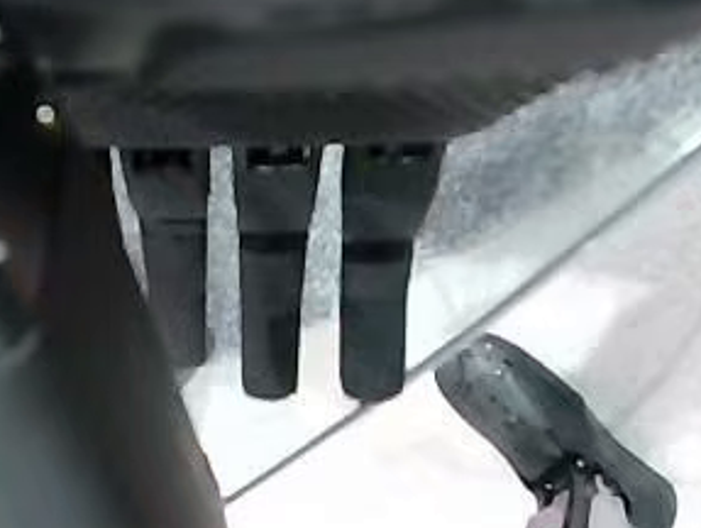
Q: How far from the camera would you say point [116, 343] is?
(A) 61 millimeters
(B) 40 millimeters
A: A
Q: What's the distance from my viewpoint to point [267, 245]?
(A) 221 millimeters
(B) 109 millimeters
(C) 155 millimeters
(D) 316 millimeters
A: C
Q: Of point [433, 162] and point [379, 121], which sits deeper in the scene?
(A) point [379, 121]
(B) point [433, 162]
A: B
Q: Is the separation between point [536, 372] and the camera under 1000 millimeters?
(A) Yes
(B) No
A: A
Q: At what distance from the camera does point [223, 133] appear?
(A) 147 millimeters
(B) 72 millimeters
A: B
Q: Estimate the camera's range to point [362, 255].
(A) 484 millimeters
(B) 875 millimeters
(C) 268 millimeters
(D) 148 millimeters
A: D
